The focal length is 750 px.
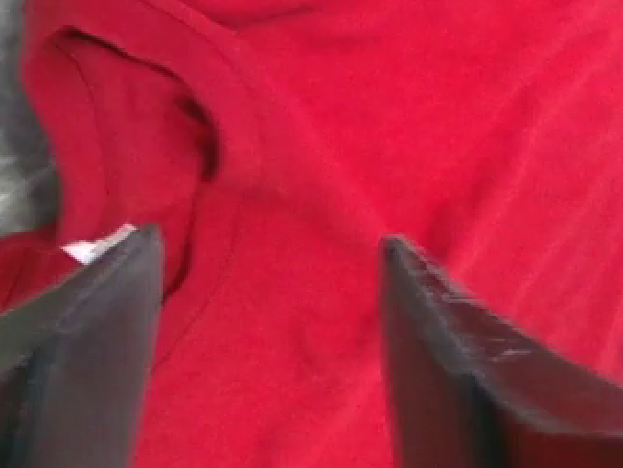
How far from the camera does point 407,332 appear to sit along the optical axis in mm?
111

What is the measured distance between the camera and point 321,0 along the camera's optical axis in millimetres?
291

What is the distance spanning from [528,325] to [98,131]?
332mm

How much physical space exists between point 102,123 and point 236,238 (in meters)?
0.083

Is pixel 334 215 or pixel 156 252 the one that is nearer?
pixel 156 252

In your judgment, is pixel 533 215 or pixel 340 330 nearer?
pixel 340 330

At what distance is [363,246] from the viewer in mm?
342

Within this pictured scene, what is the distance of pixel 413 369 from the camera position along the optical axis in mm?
107

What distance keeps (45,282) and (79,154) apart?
4.4cm

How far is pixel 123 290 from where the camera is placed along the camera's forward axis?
118 millimetres

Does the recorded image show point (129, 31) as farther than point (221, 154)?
No

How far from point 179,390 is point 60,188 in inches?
3.86

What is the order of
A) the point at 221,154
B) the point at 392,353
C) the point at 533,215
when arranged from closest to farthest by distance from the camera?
the point at 392,353 < the point at 221,154 < the point at 533,215

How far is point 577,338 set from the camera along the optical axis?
53.4 centimetres

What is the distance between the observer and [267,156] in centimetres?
28.1

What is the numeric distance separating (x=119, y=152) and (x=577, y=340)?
40.0 centimetres

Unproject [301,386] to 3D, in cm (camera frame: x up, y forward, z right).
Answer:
(-6.8, 34.6, -0.4)

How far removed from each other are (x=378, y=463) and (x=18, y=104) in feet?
0.887

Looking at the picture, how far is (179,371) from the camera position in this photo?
0.297 m

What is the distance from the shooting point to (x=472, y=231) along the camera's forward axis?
39.7 centimetres

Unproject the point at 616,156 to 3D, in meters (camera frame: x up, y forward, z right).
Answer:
(0.052, 0.493, 0.201)

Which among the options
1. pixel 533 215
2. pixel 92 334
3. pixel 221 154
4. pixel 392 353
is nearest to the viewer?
pixel 92 334

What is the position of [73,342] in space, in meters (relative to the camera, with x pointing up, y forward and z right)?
(-0.013, 0.094, -0.029)
